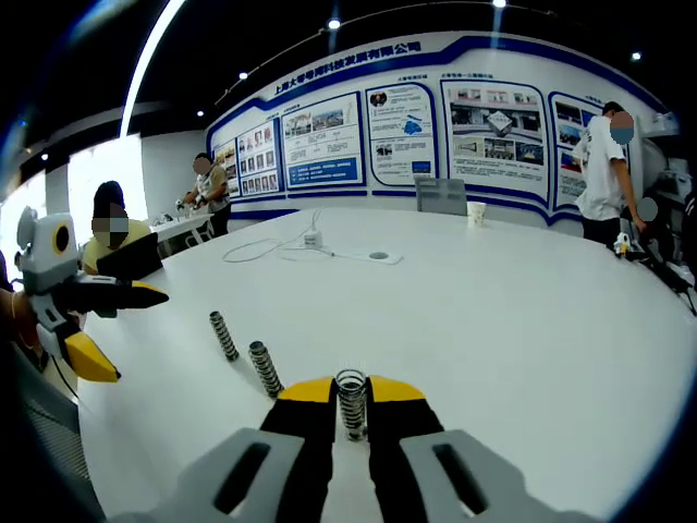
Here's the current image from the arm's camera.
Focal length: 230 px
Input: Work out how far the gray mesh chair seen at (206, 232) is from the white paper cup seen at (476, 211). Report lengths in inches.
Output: 94.9 in
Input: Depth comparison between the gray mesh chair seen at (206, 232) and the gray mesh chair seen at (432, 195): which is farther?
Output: the gray mesh chair seen at (206, 232)
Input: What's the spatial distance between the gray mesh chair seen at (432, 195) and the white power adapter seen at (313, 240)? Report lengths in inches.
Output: 57.9 in
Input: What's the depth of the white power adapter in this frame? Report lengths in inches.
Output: 20.7 in
